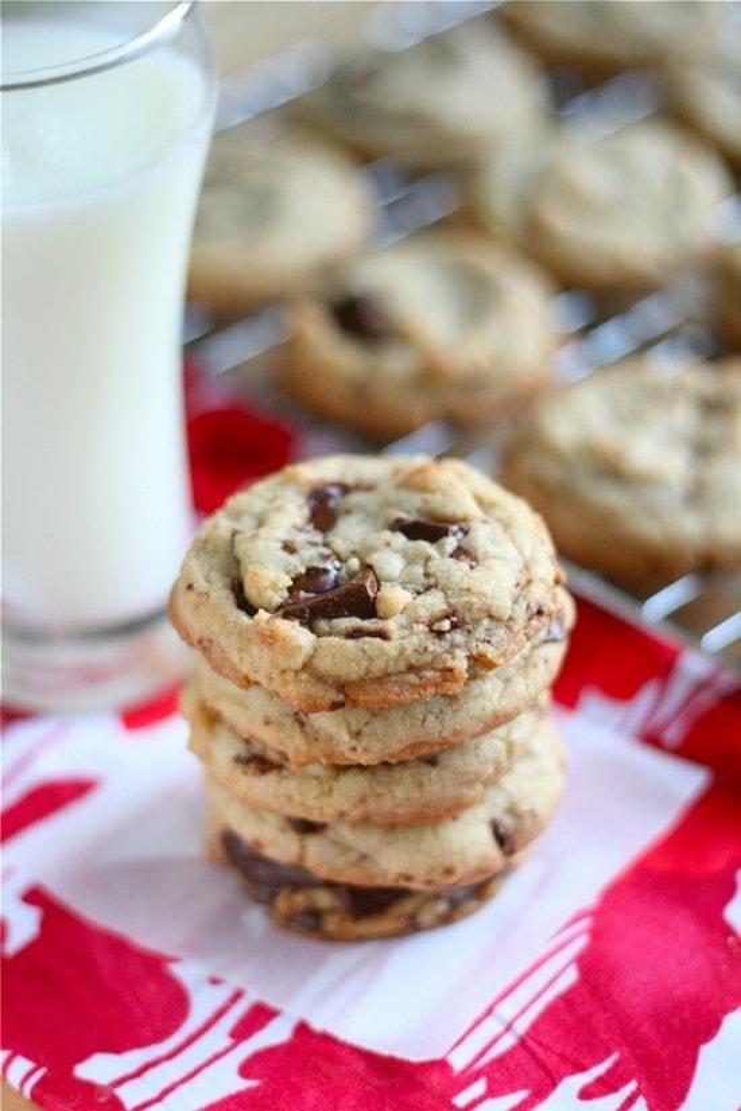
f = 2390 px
Question: Does the stack of cookie at (x=372, y=690) measure less than 1 inch from side to side? Answer yes or no.
Answer: no

Question: How long would the blurred background cookie at (x=423, y=337) be if I held it up to a ruler? Give it in inches. Roughly is fine.
Answer: around 3 inches

Question: What's the straight distance from the stack of cookie at (x=372, y=690) over to the blurred background cookie at (x=423, y=337)? Give it in inches. Roughly is fine.
Answer: Roughly 8 inches in a straight line.

Question: Tell me how long the cookie at (x=367, y=582) is, end to end. Give it in inches. Roughly is fine.
Answer: I'd say 3 inches.

Question: Which is further into the scene, the cookie at (x=367, y=582) or the blurred background cookie at (x=423, y=337)?
Answer: The blurred background cookie is further away.

